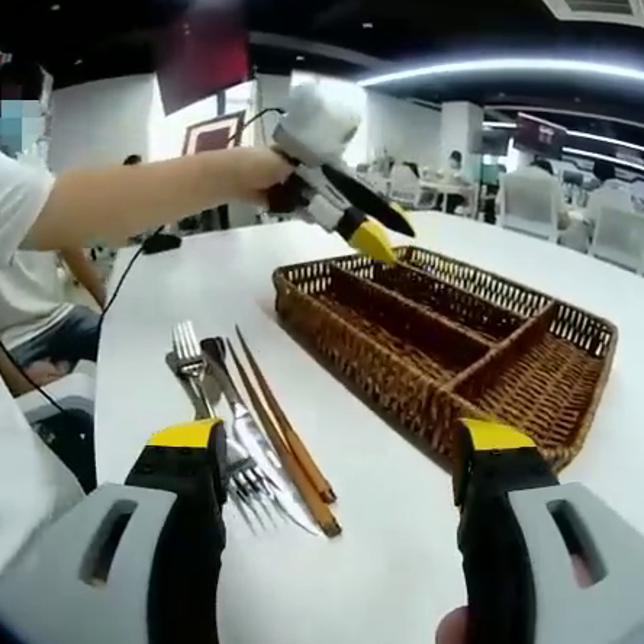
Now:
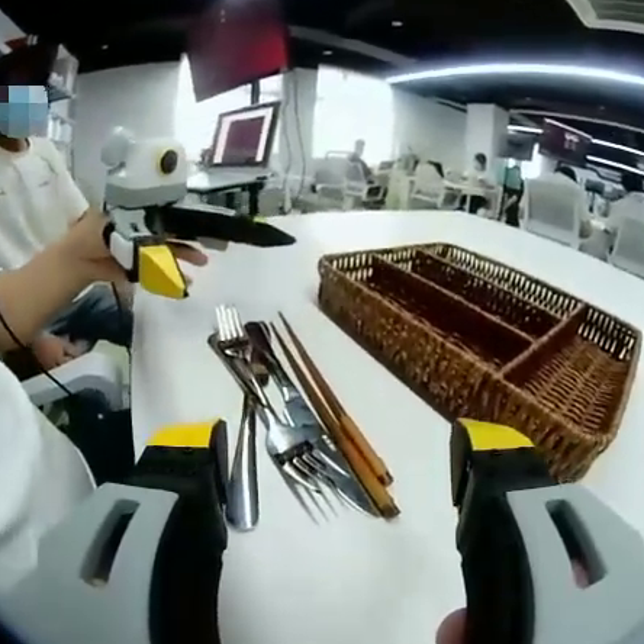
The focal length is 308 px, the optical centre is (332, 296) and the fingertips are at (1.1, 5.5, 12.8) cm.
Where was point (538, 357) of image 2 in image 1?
[500, 362]
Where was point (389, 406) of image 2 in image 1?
[337, 421]
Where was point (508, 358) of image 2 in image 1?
[462, 368]
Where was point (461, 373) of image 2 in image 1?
[409, 386]
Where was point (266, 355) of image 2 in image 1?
[220, 372]
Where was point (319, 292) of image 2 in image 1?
[276, 304]
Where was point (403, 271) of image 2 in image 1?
[359, 279]
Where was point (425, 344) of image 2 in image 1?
[373, 357]
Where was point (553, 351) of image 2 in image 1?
[518, 354]
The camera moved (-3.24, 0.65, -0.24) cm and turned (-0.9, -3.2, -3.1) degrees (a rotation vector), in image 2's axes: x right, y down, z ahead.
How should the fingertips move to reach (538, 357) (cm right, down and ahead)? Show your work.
In image 1: (500, 362)
Lens distortion: too large to triangulate
Estimated depth ≈ 23.2 cm
Right of the camera ≈ 18.9 cm
Down from the camera ≈ 5.7 cm
Offset = (right, down, depth) − fingertips = (18.9, 5.7, 23.2) − (1.1, 5.5, 12.8) = (17.8, 0.2, 10.4) cm
Between the fingers? no
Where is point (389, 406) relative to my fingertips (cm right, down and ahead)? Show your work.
In image 1: (337, 421)
Lens distortion: too large to triangulate
Estimated depth ≈ 22.1 cm
Right of the camera ≈ 4.3 cm
Down from the camera ≈ 8.5 cm
Offset = (right, down, depth) − fingertips = (4.3, 8.5, 22.1) − (1.1, 5.5, 12.8) = (3.2, 3.0, 9.3) cm
Between the fingers? no
